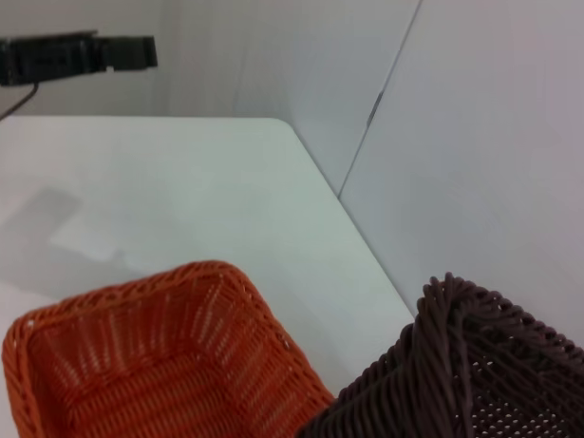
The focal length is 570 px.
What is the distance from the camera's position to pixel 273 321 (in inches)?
19.06

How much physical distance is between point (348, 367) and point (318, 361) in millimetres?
32

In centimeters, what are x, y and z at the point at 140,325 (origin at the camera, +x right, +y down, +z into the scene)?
(-12.5, 8.8, 47.7)

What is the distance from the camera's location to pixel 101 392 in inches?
18.70

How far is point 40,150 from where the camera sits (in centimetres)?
68.3

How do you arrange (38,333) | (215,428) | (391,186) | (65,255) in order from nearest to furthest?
(38,333), (215,428), (65,255), (391,186)

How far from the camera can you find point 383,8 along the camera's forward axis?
25.79 inches

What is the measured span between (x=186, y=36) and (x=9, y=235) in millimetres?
828

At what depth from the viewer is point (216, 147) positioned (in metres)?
0.78

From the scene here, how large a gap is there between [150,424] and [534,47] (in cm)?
44.2

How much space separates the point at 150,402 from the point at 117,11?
3.918 ft

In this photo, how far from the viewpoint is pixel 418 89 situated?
2.018ft

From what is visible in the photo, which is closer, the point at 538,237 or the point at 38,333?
the point at 38,333

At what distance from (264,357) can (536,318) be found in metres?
0.24

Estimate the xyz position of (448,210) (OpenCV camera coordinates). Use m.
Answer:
(0.161, -0.009, 0.590)

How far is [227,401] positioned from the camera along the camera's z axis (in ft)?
1.65

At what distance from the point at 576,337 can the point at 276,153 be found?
46.4 centimetres

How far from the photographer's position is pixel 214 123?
82.0 centimetres

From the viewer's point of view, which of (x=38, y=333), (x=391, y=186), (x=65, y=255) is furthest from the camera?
(x=391, y=186)

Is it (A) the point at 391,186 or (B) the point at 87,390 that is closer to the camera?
(B) the point at 87,390

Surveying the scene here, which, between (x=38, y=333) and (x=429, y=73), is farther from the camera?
(x=429, y=73)

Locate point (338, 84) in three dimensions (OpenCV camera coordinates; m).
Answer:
(0.061, -0.176, 0.751)

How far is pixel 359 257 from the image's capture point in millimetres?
701
